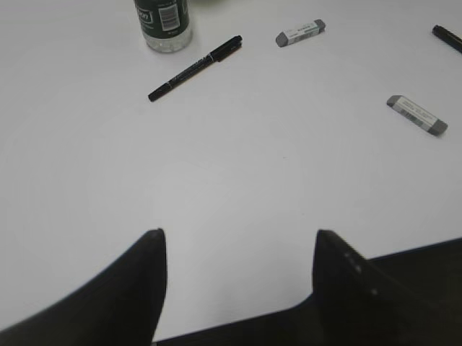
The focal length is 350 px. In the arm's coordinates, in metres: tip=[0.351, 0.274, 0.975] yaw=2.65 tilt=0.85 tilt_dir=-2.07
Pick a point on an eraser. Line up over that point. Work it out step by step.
Eraser: at (421, 117)
Going straight down, the gripper lands at: (232, 309)
Offset right in the image ≈ 0.205 m
Offset up in the image ≈ 0.195 m
Image right, in the arm's axes = (cos(yaw), sin(yaw)) = (cos(2.65), sin(2.65)) = (-0.882, 0.472)
Image up, in the arm's axes = (-sin(yaw), cos(yaw)) = (-0.472, -0.882)
Move = offset right × image right + offset up × image up = 0.205 × (-0.882, 0.472) + 0.195 × (-0.472, -0.882) = (-0.273, -0.075) m
Goal = tip + move = (0.351, 0.274) + (-0.273, -0.075) = (0.078, 0.199) m
Length of the move = √((-0.273)² + (-0.075)²) = 0.283 m
Lined up to begin with (within 0.02 m)? 0.283 ≥ 0.02, so no
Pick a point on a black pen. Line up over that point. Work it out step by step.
Black pen: at (233, 45)
Going straight down, the gripper lands at: (232, 309)
Offset right in the image ≈ 0.000 m
Offset up in the image ≈ 0.303 m
Image right, in the arm's axes = (cos(yaw), sin(yaw)) = (cos(2.65), sin(2.65)) = (-0.882, 0.472)
Image up, in the arm's axes = (-sin(yaw), cos(yaw)) = (-0.472, -0.882)
Move = offset right × image right + offset up × image up = 0.000 × (-0.882, 0.472) + 0.303 × (-0.472, -0.882) = (-0.143, -0.267) m
Goal = tip + move = (0.351, 0.274) + (-0.143, -0.267) = (0.208, 0.007) m
Length of the move = √((-0.143)² + (-0.267)²) = 0.303 m
Lined up to begin with (within 0.02 m)? 0.303 ≥ 0.02, so no
